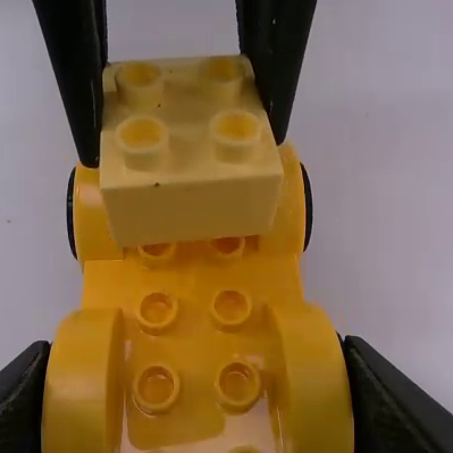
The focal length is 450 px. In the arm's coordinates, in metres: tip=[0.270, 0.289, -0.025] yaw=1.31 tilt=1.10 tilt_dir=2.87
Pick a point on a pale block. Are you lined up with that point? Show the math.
Pale block: pixel (191, 159)
Going straight down, the gripper lands at: (199, 366)
Offset right in the image ~ -0.002 m
Offset up in the image ~ 0.027 m
Image right, in the arm's axes = (cos(yaw), sin(yaw)) = (cos(1.31), sin(1.31)) = (0.258, 0.966)
Image up, in the arm's axes = (-sin(yaw), cos(yaw)) = (-0.966, 0.258)
Move = offset right * image right + offset up * image up = -0.002 * (0.258, 0.966) + 0.027 * (-0.966, 0.258) = (-0.027, 0.005) m
Target = tip + move = (0.270, 0.289) + (-0.027, 0.005) = (0.243, 0.294) m
Length of the move = sqrt((-0.027)**2 + 0.005**2) = 0.027 m
Lined up (within 0.02 m)? 0.027 >= 0.02, so no
